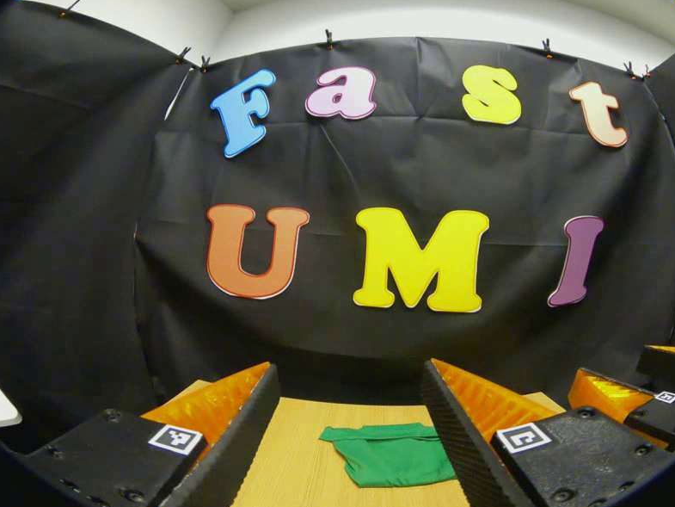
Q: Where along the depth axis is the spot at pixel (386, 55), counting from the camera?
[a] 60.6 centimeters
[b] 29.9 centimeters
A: a
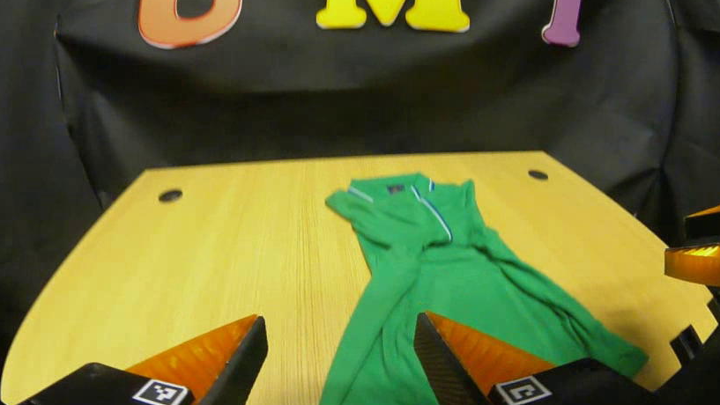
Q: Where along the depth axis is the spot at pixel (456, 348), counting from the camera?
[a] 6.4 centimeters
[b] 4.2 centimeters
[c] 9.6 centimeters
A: c
